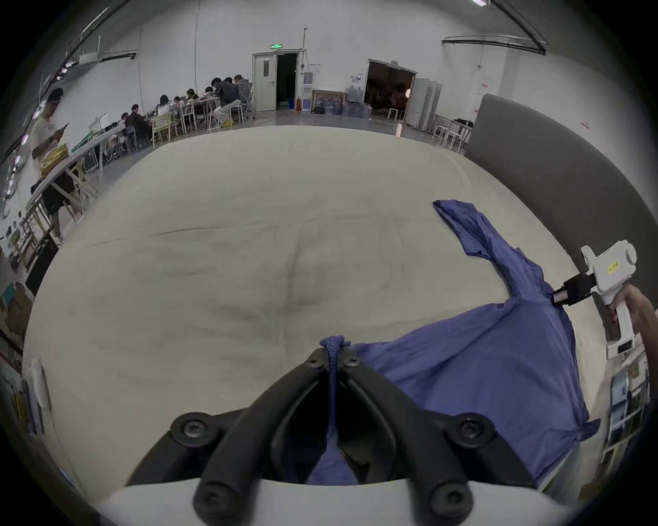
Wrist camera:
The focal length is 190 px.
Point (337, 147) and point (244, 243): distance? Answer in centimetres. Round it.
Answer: 56 cm
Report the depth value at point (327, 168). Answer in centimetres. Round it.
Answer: 48 cm
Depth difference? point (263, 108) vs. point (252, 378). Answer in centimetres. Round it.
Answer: 463 cm
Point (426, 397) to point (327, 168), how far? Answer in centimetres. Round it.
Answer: 51 cm
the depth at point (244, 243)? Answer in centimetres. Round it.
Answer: 27 cm
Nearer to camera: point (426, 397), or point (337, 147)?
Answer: point (426, 397)
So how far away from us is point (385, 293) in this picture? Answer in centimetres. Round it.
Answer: 24 cm
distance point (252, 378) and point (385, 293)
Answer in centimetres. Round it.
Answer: 18 cm
